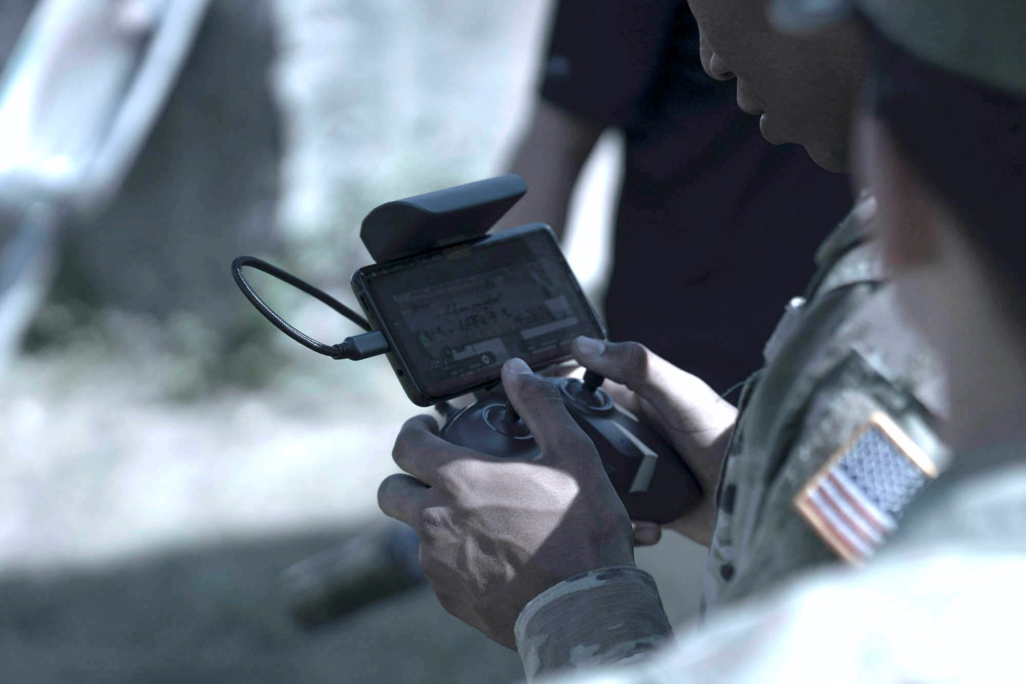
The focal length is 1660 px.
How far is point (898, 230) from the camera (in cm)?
82.0
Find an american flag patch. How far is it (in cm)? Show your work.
Pixel: (865, 488)
Edge pixels: (825, 540), (906, 435)
Apparent size = √((906 - 825)² + (540 - 435)²) = 133 px
Actual size ≈ 7.0 cm
Distance from the camera = focal length · actual size / apparent size = 1660 · 7.0 / 133 = 87.4 cm
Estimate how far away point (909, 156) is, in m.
0.81
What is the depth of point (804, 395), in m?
0.91
